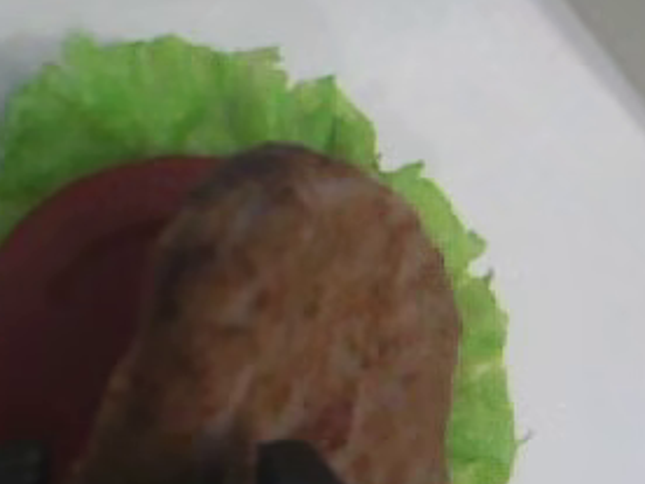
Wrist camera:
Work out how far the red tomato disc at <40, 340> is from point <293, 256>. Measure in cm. Roughly 5.6cm in a straight line.
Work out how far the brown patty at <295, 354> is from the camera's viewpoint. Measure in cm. The brown patty at <295, 354> sits about 12.3cm away.
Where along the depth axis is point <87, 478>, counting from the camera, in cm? 11.0cm or so.
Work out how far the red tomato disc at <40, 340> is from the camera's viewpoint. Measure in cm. I'd estimate 16.0cm.
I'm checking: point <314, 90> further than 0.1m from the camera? yes
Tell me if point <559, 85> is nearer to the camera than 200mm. no
